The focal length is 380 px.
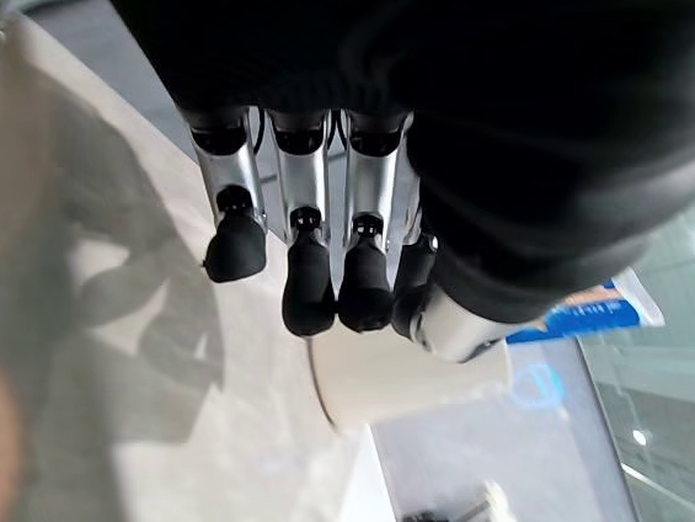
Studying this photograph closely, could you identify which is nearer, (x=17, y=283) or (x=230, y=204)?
(x=17, y=283)

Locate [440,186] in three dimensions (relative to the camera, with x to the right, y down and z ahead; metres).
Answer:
(0.015, -0.012, 0.063)

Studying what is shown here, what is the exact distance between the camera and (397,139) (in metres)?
0.118

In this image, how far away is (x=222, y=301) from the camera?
0.535 feet

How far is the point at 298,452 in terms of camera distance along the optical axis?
0.185 metres

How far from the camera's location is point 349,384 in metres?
0.264

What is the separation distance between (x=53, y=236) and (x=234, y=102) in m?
0.062

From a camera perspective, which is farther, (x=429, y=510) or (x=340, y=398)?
(x=429, y=510)

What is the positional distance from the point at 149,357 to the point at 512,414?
54.3cm

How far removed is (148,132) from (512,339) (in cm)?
25.2

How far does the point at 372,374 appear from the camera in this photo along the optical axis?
10.40 inches

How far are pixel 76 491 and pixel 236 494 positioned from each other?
56 millimetres

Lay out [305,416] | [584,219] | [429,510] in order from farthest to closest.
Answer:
[429,510], [305,416], [584,219]

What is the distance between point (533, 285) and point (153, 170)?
13.6 cm

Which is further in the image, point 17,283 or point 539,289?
point 17,283

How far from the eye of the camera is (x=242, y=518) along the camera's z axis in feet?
0.398

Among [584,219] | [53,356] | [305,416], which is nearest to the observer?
[584,219]

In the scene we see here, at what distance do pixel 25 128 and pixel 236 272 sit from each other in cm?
6.5

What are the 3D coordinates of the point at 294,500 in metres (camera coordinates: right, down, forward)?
(-0.023, 0.104, 0.162)

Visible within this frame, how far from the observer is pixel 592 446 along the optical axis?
20.45 inches

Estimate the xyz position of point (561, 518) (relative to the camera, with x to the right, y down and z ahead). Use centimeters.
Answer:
(28.9, 34.9, 50.4)

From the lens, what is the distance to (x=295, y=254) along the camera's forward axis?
13.5 centimetres

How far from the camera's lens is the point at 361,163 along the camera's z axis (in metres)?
0.119
